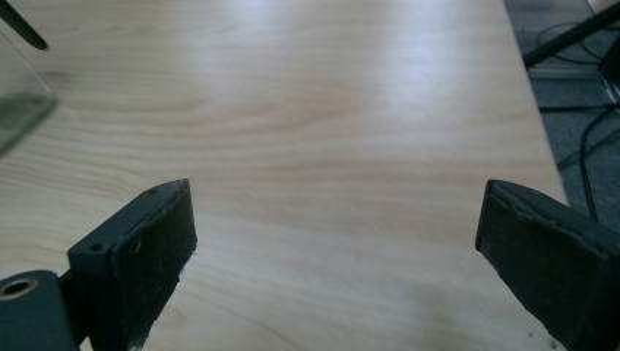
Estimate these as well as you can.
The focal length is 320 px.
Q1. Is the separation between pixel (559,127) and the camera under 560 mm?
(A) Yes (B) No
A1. (B) No

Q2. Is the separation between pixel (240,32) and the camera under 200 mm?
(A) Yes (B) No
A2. (B) No

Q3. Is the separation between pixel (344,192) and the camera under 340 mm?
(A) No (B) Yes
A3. (B) Yes

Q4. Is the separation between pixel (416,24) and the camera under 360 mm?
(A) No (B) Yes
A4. (B) Yes

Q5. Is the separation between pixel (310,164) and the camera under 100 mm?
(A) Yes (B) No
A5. (B) No

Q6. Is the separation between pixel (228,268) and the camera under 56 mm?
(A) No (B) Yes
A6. (A) No

